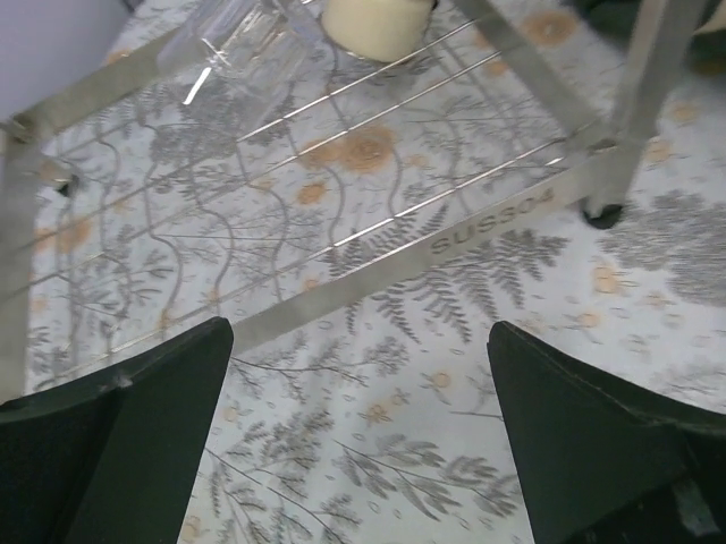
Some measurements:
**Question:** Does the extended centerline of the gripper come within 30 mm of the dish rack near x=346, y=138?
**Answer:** no

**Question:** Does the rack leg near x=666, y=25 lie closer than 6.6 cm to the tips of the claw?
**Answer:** no

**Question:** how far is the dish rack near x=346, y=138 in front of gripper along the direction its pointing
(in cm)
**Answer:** 23.1

